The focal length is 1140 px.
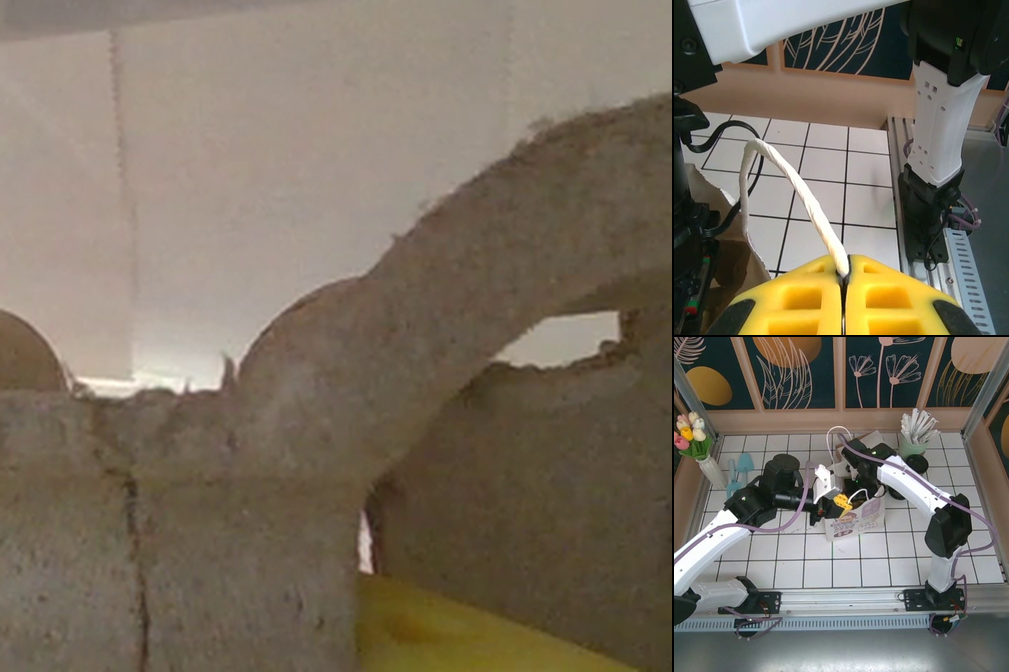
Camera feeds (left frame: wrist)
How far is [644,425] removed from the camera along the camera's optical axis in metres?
0.109

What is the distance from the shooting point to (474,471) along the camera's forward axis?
0.102m

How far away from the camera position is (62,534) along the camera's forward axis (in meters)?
0.068

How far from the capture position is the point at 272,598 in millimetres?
70

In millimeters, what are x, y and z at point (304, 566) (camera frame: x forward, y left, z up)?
(71, 2, -14)

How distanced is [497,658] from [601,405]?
0.110 feet

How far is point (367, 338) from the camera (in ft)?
0.228

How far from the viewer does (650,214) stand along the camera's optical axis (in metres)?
0.072

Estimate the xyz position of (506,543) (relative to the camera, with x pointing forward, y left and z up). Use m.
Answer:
(0.104, -0.014, -0.018)

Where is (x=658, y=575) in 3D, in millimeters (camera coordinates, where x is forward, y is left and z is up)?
(112, -28, -21)

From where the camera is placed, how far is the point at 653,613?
0.112 meters

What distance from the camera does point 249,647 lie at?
0.069 meters

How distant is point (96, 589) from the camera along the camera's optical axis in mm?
68
